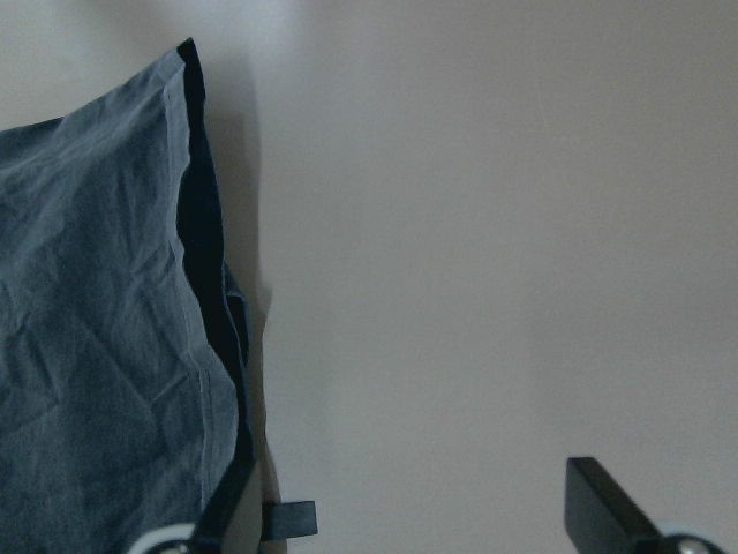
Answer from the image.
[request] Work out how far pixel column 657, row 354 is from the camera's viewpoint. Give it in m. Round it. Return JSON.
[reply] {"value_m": 0.24}
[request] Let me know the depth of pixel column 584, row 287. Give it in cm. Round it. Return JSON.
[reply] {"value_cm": 26}
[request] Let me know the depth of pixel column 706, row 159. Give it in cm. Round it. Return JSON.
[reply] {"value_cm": 27}
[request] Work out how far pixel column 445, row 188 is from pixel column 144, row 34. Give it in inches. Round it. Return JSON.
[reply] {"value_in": 11}
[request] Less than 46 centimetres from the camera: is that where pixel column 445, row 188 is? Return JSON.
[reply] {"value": true}
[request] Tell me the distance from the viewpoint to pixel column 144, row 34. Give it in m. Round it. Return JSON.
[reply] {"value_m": 0.40}
